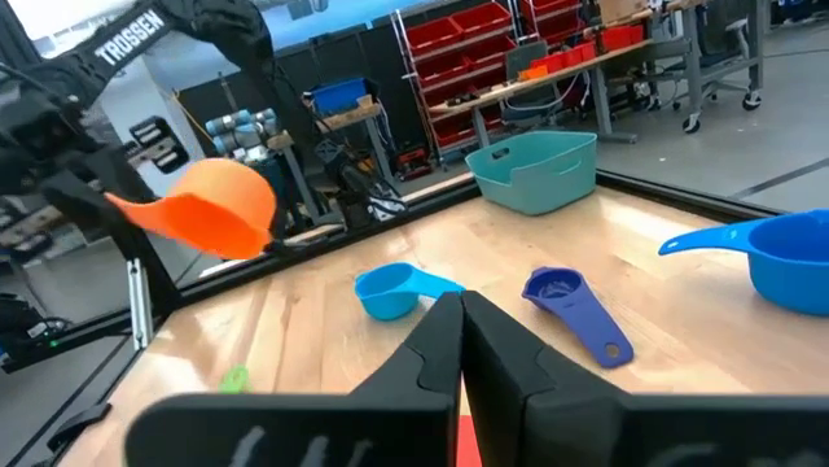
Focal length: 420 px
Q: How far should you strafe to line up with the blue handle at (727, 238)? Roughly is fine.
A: For the blue handle at (727, 238): 230 mm right.
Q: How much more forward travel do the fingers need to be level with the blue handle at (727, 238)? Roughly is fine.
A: 206 mm ahead.
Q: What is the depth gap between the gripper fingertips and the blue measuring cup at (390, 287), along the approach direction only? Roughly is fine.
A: The blue measuring cup at (390, 287): 328 mm.
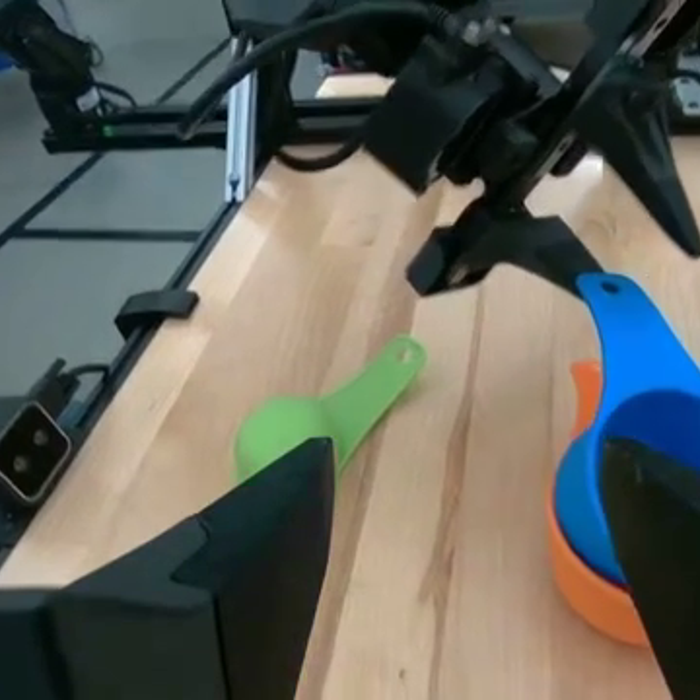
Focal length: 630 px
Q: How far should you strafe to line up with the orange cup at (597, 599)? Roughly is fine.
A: For the orange cup at (597, 599): 62 mm right.
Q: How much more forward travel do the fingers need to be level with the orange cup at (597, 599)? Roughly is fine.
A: 93 mm ahead.
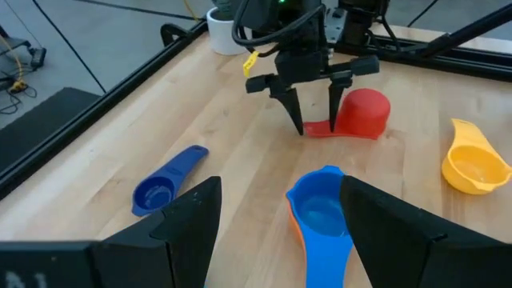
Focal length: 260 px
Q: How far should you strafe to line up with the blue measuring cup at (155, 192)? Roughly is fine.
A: For the blue measuring cup at (155, 192): 145 mm left.
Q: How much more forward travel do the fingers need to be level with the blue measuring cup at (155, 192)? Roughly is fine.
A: 201 mm ahead.
